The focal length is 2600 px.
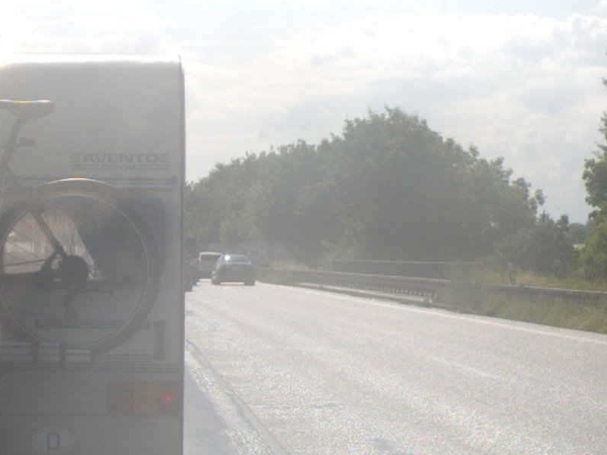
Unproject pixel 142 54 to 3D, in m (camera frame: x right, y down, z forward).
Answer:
(-0.68, -0.73, 11.04)

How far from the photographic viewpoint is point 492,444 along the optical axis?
20.6 m

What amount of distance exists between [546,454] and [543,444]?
0.76 meters

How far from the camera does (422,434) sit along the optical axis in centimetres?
2135

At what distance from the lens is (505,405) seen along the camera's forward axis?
26.3m

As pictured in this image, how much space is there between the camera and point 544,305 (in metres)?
64.0

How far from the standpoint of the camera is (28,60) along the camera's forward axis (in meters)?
11.0

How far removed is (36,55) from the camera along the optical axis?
11.1 m

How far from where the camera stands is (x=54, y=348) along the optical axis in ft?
33.8

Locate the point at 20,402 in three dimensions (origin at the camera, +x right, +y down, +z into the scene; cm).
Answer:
(-116, 71, 1058)

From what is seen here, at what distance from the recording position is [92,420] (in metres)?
10.6

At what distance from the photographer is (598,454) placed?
64.8 feet

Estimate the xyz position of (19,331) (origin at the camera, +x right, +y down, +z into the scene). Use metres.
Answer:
(-1.16, 0.42, 10.53)
